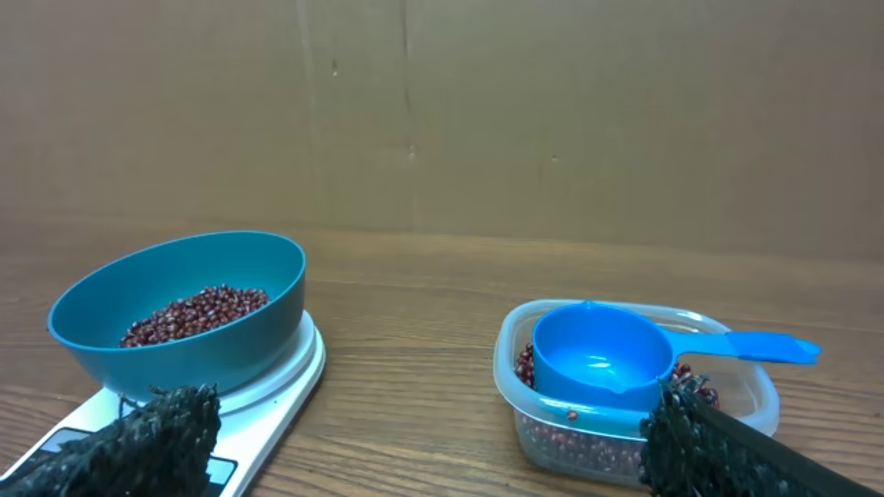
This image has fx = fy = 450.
From the fingertips, how far forward (along the gripper axis) is the small blue plastic scoop in inches? Round it. 7 inches.
Looking down from my wrist, is the scale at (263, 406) off to my left? Return a boolean. True
Is the blue bowl at (246, 260) left or right of the robot hand? Left.
Please estimate how far the scale lies ahead of the gripper tips along its pointing axis. Measure in inches. Round it. 7 inches.
